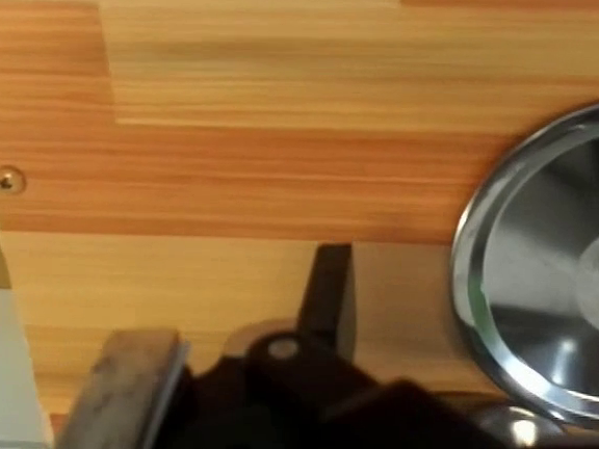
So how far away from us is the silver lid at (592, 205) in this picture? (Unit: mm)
179 mm.
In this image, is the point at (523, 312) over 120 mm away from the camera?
Yes.
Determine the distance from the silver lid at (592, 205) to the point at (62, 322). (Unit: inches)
6 in.
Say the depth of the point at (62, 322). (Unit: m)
0.23 m.
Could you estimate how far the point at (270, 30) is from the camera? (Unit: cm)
18 cm.
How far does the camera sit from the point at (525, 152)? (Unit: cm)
18 cm.
